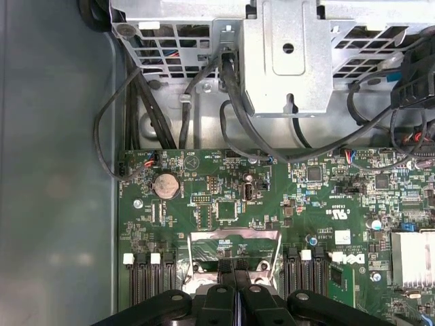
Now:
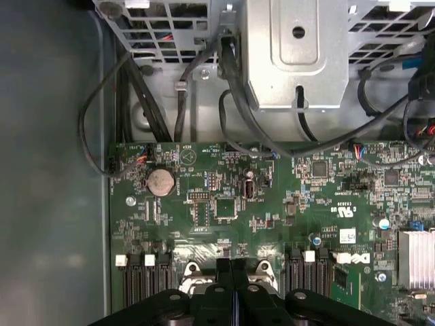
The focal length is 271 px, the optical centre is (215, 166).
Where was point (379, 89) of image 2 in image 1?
[368, 100]
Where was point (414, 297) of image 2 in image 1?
[409, 296]
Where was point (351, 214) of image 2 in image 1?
[345, 217]
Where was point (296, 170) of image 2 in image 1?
[292, 175]
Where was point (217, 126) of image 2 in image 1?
[218, 135]
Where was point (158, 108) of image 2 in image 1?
[164, 118]
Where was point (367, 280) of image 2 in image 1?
[362, 280]
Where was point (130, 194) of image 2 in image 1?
[138, 197]
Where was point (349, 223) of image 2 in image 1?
[344, 225]
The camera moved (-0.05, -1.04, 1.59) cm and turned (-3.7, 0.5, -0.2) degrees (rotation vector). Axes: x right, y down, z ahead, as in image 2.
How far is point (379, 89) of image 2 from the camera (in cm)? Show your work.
Same point in image 1: (368, 100)
Lens distortion: small
With the camera's turn undone = (368, 100) rotated by (3.7, -0.5, 0.2) degrees = (368, 82)
Disparity in x = 368 - 379 = -11 px
Pixels from centre = 368 - 215 = 153 px
Depth = (focal length × move right - pixels from centre × move ahead) / disparity = (271 × (-0.05) - 153 × 1.59) / (-11) = (-13.55 - 243.27) / (-11) = -256.82 / (-11) = 23.3 cm
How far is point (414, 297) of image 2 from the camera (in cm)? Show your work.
Same point in image 1: (409, 296)
Lens distortion: small
With the camera's turn undone = (409, 296) rotated by (3.7, -0.5, 0.2) degrees = (400, 275)
Disparity in y = 275 - 297 = -22 px
Pixels from centre = 275 - 166 = 109 px
Depth = (focal length × move down - pixels from centre × move ahead) / disparity = (271 × (-1.04) - 109 × 1.59) / (-22) = (-281.84 - 173.31) / (-22) = -455.15 / (-22) = 20.7 cm
